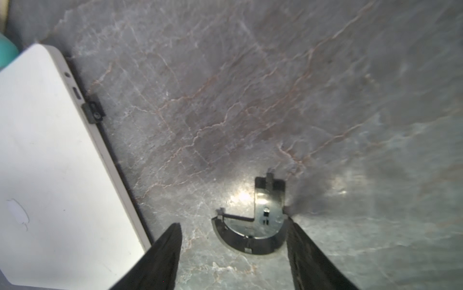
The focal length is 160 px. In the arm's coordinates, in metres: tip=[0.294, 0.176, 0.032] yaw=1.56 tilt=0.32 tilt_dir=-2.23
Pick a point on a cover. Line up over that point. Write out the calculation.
Cover: pixel (250, 241)
Spot straight below the gripper: (241, 209)
Gap right in the image ≈ 0.007 m
Gap up in the image ≈ -0.023 m
Image right, in the arm's axes = (cos(yaw), sin(yaw)) = (cos(1.56), sin(1.56)) = (0.011, 1.000)
Image up, in the arm's axes = (-sin(yaw), cos(yaw)) = (-1.000, 0.011)
Move = gap right × image right + gap up × image up = 0.007 × (0.011, 1.000) + (-0.023) × (-1.000, 0.011) = (0.023, 0.007) m
New position = tip + move = (0.294, 0.176) + (0.023, 0.007) = (0.317, 0.183) m
Length of the move = √(0.023² + 0.007²) = 0.024 m
Lined up already (within 0.02 m)? 0.024 ≥ 0.02, so no
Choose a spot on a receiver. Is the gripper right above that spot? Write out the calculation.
Receiver: pixel (93, 112)
Spot straight below the gripper: (241, 209)
Gap right in the image ≈ -0.111 m
Gap up in the image ≈ 0.060 m
Image right, in the arm's axes = (cos(yaw), sin(yaw)) = (cos(1.56), sin(1.56)) = (0.011, 1.000)
Image up, in the arm's axes = (-sin(yaw), cos(yaw)) = (-1.000, 0.011)
Move = gap right × image right + gap up × image up = -0.111 × (0.011, 1.000) + 0.060 × (-1.000, 0.011) = (-0.061, -0.110) m
New position = tip + move = (0.294, 0.176) + (-0.061, -0.110) = (0.233, 0.066) m
Length of the move = √((-0.061)² + (-0.110)²) = 0.126 m
Lined up (within 0.02 m)? 0.126 ≥ 0.02, so no
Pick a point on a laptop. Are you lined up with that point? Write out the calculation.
Laptop: pixel (50, 163)
Spot straight below the gripper: (241, 209)
Gap right in the image ≈ -0.167 m
Gap up in the image ≈ 0.018 m
Image right, in the arm's axes = (cos(yaw), sin(yaw)) = (cos(1.56), sin(1.56)) = (0.011, 1.000)
Image up, in the arm's axes = (-sin(yaw), cos(yaw)) = (-1.000, 0.011)
Move = gap right × image right + gap up × image up = -0.167 × (0.011, 1.000) + 0.018 × (-1.000, 0.011) = (-0.020, -0.167) m
New position = tip + move = (0.294, 0.176) + (-0.020, -0.167) = (0.274, 0.009) m
Length of the move = √((-0.020)² + (-0.167)²) = 0.168 m
Lined up (within 0.02 m)? 0.168 ≥ 0.02, so no
